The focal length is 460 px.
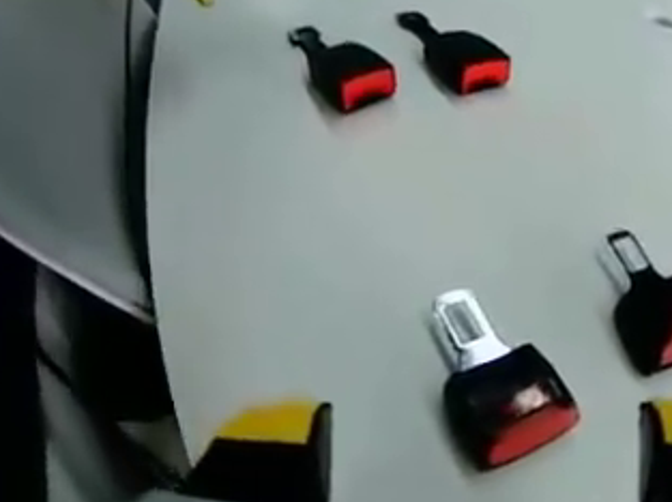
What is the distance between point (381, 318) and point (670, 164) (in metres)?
0.251

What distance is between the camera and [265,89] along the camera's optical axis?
36.3 centimetres

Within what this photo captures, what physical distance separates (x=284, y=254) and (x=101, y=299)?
117 millimetres

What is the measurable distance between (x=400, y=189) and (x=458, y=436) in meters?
0.155

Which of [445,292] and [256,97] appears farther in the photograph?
[256,97]

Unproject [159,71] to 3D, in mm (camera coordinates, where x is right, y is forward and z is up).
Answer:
(-183, 402, 166)

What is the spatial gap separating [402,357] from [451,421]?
4.1 cm

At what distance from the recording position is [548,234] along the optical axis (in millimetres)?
249

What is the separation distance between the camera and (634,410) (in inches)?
7.17

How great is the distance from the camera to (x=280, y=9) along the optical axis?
456 mm

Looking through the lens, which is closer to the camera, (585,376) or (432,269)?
(585,376)

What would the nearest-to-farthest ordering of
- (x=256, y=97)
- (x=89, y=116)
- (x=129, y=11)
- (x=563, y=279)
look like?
(x=563, y=279) < (x=89, y=116) < (x=256, y=97) < (x=129, y=11)

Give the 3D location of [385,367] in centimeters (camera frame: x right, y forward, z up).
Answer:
(2.2, 21.7, -5.7)

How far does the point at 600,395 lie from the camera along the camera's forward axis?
190 millimetres

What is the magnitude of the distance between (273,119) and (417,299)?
0.607 ft

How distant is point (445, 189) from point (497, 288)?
0.077 meters

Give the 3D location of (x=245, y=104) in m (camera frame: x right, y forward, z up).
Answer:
(-0.078, 0.353, 0.115)

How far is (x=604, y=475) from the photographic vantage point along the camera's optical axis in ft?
0.552

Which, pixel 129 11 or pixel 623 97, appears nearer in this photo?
pixel 623 97

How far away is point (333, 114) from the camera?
0.333 m

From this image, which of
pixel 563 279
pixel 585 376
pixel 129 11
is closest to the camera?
pixel 585 376

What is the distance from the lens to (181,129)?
0.342 meters

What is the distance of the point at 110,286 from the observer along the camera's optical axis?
0.251 m
